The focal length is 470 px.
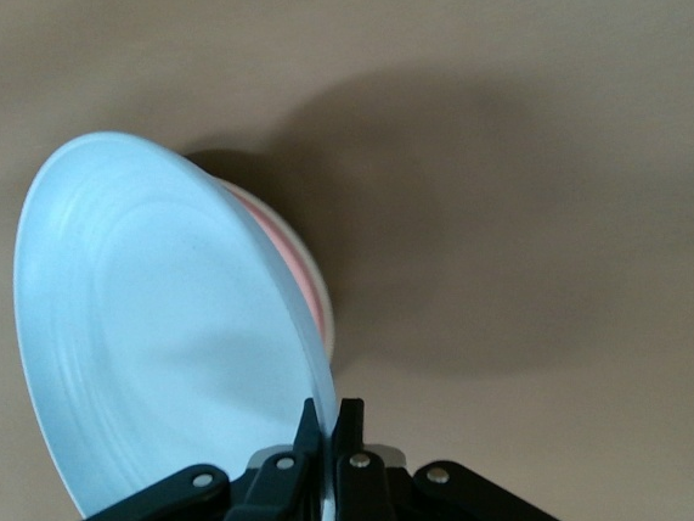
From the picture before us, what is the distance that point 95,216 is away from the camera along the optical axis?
19.8 cm

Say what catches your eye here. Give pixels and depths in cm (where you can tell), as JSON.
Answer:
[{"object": "light blue plate", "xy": [144, 323], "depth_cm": 21.1}, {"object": "pale pink plate", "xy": [295, 263]}]

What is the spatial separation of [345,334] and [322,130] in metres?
0.142

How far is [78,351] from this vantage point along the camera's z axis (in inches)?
8.94

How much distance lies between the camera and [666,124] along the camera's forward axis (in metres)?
0.219

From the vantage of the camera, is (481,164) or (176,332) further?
(481,164)

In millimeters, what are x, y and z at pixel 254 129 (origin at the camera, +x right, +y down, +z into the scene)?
(-57, -81, 293)

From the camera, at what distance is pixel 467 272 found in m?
0.287

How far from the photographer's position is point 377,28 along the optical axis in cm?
24.5

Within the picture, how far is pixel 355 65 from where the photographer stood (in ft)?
0.842

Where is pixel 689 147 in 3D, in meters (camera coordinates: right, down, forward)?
(0.167, -0.055, 0.220)

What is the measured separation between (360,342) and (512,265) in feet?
0.395

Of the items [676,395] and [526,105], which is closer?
[526,105]

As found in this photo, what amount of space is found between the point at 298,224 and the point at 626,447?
0.854 ft

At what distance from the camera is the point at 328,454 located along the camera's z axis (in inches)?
5.40

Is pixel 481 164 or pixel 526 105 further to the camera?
pixel 481 164

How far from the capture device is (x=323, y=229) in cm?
30.7

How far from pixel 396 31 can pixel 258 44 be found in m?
0.082
